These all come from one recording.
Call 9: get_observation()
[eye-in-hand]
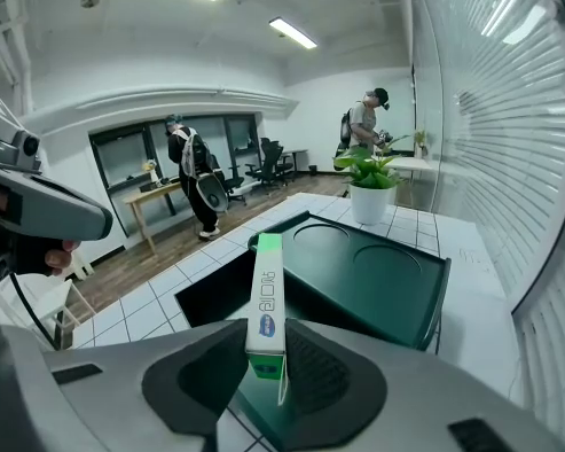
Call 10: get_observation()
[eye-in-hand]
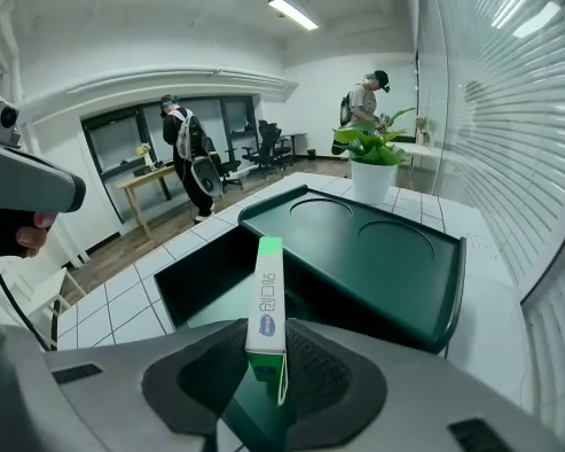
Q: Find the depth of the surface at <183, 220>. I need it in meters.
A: 2.19 m
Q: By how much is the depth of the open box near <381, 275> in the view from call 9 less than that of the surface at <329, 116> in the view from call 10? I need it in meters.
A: 3.48 m
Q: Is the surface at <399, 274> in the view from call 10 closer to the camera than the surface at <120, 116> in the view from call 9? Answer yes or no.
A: yes
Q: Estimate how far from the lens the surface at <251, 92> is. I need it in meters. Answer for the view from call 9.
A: 2.85 m
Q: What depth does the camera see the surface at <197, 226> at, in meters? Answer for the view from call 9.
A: 2.52 m
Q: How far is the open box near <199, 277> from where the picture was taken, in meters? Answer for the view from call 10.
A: 0.20 m
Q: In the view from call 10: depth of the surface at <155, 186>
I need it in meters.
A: 2.55 m
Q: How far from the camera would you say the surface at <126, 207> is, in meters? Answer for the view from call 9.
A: 2.19 m
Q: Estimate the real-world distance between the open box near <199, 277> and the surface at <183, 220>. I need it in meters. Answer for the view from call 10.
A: 2.36 m
